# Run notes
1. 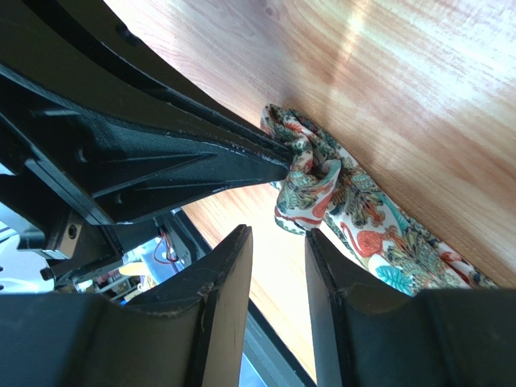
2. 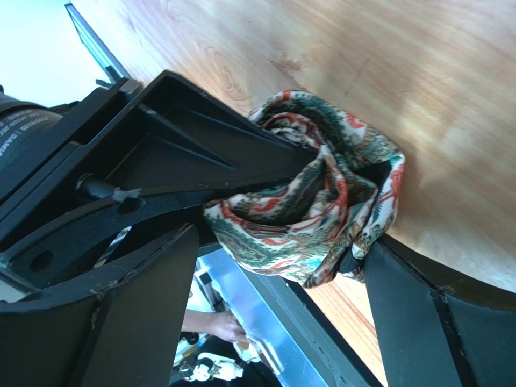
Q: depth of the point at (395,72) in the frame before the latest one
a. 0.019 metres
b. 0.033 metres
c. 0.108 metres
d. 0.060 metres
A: c.
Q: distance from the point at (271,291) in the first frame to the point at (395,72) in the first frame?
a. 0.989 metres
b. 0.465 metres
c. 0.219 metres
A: c.
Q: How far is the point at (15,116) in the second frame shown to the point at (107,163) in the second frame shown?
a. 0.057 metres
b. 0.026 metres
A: a.
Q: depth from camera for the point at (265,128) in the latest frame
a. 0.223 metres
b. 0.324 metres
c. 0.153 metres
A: c.
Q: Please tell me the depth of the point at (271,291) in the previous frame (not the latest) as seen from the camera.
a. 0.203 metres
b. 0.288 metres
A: b.
